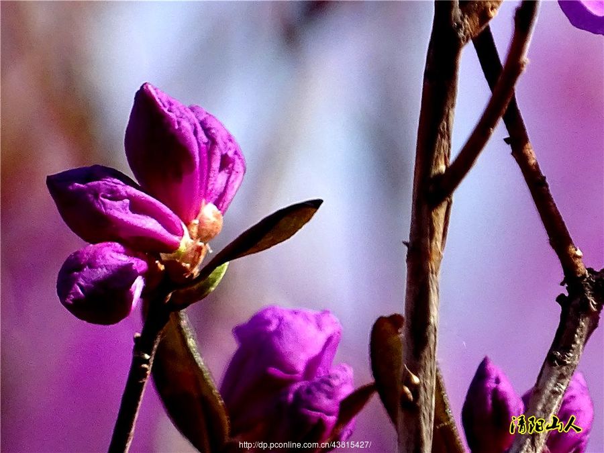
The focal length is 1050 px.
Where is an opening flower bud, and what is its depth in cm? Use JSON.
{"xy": [102, 282], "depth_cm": 15.7}
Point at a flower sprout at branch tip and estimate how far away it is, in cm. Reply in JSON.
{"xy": [149, 208], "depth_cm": 16.7}
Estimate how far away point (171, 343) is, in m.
0.178
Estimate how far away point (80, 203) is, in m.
0.161
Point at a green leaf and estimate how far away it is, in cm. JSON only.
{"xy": [265, 234], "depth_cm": 15.8}
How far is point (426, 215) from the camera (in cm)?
15.4
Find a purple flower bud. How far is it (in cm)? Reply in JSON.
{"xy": [182, 154], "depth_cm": 16.8}
